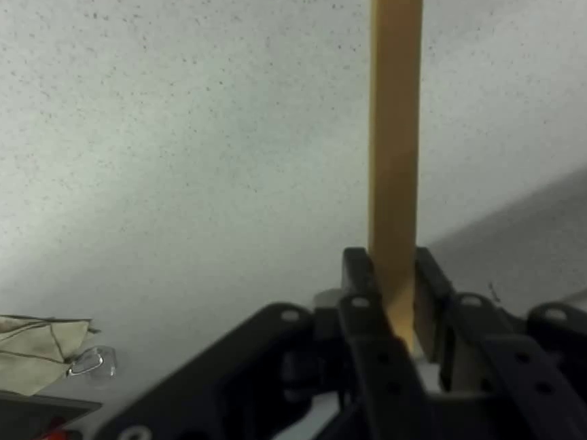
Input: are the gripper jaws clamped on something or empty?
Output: clamped on something
Input: I want to know how far the spot at (397, 106) is from the camera. Answer in mm.
Output: Maybe 141 mm.
Input: Would the spot at pixel (18, 305) be more than 700 mm from the camera in this shot?
Output: no
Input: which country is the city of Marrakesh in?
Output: Morocco
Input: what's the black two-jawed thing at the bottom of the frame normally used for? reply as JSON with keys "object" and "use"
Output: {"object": "robot gripper", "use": "grasping and holding objects"}
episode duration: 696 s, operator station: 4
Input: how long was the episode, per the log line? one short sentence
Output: The episode lasted 696 s.
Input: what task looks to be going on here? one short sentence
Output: The gripper is holding a long, flat tan stick over a speckled pale surface.
